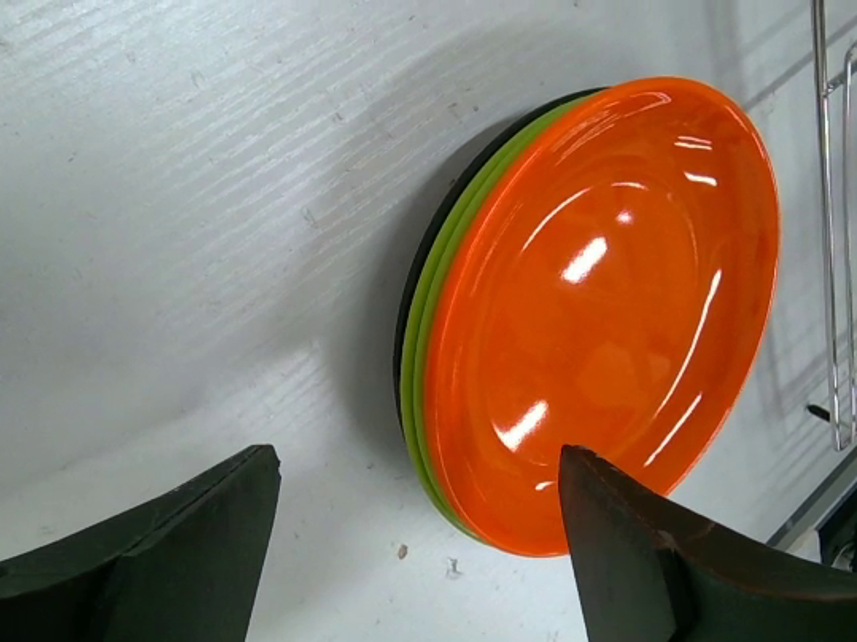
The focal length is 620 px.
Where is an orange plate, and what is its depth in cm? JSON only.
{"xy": [609, 304], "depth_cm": 21.1}
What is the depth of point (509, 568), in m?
0.256
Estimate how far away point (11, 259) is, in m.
0.131
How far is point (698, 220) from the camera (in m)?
0.210
